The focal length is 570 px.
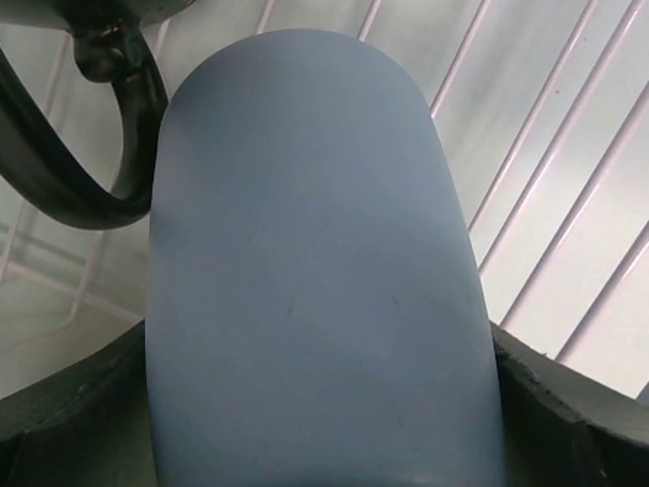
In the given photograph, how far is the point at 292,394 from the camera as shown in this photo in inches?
3.10

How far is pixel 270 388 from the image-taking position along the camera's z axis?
0.261 ft

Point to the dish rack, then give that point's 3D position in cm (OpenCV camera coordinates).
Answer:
(611, 90), at (9.7, -5.2, 19.3)

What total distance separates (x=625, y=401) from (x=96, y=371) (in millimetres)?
88

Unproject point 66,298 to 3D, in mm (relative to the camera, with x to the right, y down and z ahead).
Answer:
(-107, 22, 234)

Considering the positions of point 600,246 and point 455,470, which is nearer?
point 455,470

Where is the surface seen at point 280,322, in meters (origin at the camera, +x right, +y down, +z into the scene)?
(-0.007, 0.011, 0.084)

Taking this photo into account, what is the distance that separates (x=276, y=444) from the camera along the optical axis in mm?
76

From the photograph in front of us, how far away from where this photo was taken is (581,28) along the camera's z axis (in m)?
0.186

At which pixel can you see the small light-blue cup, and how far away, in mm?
(308, 265), 88 mm

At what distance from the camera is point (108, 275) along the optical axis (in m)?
0.230

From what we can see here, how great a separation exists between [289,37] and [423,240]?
0.051 m

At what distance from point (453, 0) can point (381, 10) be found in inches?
0.94

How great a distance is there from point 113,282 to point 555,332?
0.580ft

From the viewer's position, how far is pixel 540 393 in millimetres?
88

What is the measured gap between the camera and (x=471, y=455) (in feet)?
0.268

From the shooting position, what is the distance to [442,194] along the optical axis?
0.109 meters

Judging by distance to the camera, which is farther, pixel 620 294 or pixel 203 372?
pixel 620 294

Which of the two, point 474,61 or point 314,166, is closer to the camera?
point 314,166
